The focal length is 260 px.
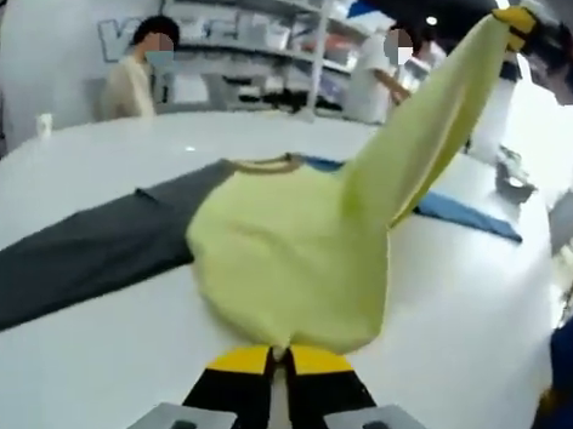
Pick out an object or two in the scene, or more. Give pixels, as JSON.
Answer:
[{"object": "white table", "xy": [55, 366]}]

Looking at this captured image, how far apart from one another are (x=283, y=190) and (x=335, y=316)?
0.597ft

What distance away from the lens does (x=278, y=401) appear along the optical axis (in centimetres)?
9.9

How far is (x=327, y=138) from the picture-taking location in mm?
729

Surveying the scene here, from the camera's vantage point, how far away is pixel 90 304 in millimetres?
125

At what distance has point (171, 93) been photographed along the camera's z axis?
6.305ft

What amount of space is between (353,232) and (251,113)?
1.021 meters

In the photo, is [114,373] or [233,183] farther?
[233,183]

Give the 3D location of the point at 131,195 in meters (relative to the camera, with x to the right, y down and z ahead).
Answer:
(-0.175, -0.024, 0.255)

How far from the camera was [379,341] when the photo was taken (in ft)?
0.463

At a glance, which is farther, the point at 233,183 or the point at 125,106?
the point at 125,106

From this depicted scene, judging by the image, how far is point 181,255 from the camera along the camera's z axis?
0.590ft

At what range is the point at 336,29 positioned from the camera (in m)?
2.454

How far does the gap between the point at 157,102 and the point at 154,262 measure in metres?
2.424

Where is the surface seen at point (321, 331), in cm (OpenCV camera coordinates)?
(2.0, 6.5, 13.3)

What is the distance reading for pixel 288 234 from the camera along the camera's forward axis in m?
0.210

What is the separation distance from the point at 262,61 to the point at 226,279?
3094 millimetres

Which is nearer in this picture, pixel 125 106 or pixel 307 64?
pixel 125 106
